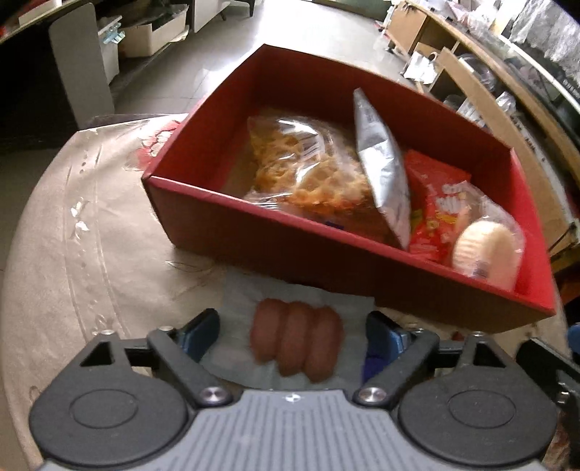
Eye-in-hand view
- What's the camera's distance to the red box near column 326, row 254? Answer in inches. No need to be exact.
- 5 inches.
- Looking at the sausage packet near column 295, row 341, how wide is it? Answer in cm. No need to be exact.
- 5 centimetres.
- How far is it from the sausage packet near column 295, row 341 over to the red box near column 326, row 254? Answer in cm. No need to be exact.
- 5 centimetres.
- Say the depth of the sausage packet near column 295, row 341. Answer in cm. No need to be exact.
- 14 centimetres.
